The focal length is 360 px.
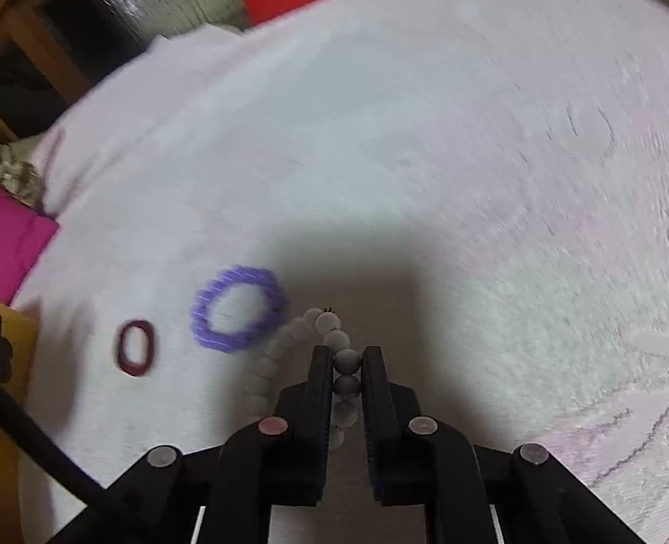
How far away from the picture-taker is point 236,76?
1.284 feet

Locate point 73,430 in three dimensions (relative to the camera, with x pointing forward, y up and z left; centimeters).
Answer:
(20.6, -12.4, 20.3)

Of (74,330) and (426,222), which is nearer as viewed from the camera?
(426,222)

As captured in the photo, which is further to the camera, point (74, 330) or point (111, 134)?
point (111, 134)

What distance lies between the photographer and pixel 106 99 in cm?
46.2

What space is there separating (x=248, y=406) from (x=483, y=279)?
12.1cm

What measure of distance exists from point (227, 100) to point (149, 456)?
380 millimetres

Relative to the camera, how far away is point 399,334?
150 millimetres

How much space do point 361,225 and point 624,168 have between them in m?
0.152

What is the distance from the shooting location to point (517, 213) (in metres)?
0.155

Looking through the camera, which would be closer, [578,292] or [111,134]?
[578,292]

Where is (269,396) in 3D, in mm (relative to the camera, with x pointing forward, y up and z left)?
(155, -56, 30)

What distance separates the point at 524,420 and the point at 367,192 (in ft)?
0.463

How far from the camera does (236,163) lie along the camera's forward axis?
0.269m

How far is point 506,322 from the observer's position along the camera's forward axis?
0.439ft

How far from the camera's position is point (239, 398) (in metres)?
0.165

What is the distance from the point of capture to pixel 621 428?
9.3cm

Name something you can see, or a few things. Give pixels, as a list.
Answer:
- purple bracelet (239, 308)
- white bead bracelet (348, 362)
